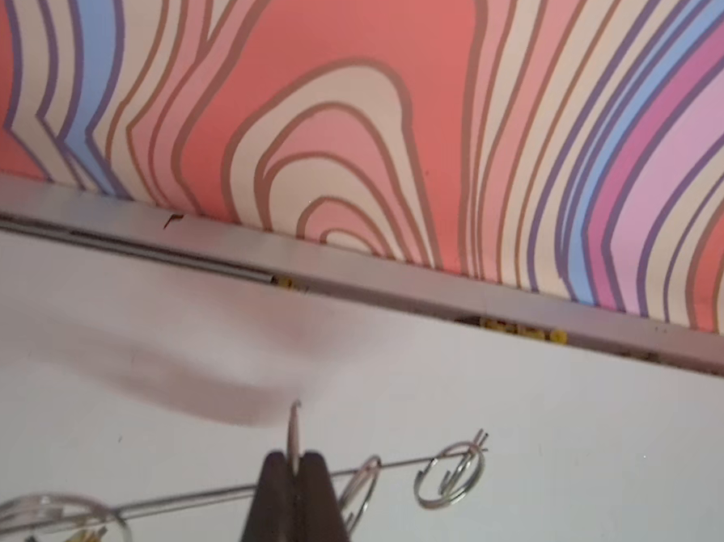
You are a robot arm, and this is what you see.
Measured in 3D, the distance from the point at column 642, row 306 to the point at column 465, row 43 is 24.7 centimetres.
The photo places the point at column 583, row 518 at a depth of 29.1 centimetres.
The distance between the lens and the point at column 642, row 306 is 38.5 centimetres.
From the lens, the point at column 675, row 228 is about 31.9 centimetres away.
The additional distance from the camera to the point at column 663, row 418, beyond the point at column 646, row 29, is 13.2 centimetres.
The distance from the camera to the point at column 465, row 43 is 20.7 centimetres.
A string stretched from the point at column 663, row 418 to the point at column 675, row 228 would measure 9.9 centimetres.
